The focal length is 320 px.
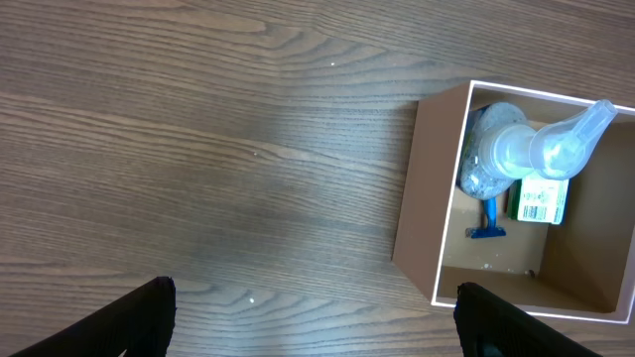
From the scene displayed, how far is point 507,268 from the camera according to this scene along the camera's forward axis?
378 millimetres

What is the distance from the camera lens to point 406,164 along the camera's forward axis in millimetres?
356

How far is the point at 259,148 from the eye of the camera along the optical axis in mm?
339

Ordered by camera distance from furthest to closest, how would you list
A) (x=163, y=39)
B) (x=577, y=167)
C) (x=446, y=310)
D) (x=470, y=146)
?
1. (x=446, y=310)
2. (x=163, y=39)
3. (x=470, y=146)
4. (x=577, y=167)

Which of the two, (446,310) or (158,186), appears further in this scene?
(446,310)

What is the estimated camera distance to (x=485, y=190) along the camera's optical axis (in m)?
0.259

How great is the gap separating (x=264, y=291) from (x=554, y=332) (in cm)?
32.0

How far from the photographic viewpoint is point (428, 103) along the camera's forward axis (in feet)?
1.058

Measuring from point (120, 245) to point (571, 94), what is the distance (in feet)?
1.732

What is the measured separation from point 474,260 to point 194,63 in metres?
0.376

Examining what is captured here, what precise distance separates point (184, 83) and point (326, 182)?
0.179m

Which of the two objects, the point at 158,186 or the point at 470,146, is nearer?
the point at 470,146

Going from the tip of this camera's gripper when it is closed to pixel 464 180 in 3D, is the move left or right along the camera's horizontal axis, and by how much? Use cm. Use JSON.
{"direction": "right", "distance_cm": 12.0}

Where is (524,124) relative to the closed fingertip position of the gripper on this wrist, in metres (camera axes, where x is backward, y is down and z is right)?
(-0.157, -0.077, 0.163)

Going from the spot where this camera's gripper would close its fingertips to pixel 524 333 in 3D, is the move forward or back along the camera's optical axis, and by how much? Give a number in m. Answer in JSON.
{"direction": "back", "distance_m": 0.030}

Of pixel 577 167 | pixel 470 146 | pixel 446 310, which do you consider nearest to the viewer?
pixel 577 167

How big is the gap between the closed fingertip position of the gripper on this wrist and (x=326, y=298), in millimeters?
283

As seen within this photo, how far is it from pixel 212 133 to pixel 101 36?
14.2cm

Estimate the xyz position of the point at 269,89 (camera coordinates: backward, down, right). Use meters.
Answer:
(-0.335, -0.094, -0.051)

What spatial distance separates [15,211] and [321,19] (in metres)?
0.367

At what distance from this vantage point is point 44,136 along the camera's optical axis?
31.7 centimetres

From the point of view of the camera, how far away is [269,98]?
0.336m

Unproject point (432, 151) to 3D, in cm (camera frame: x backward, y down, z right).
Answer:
(-29.9, -2.6, 10.5)

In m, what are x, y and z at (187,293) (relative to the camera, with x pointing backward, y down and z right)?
(-0.344, 0.122, -0.142)

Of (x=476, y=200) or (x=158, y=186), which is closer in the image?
(x=158, y=186)

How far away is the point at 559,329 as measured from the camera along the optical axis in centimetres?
39.3

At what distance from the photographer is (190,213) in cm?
33.8
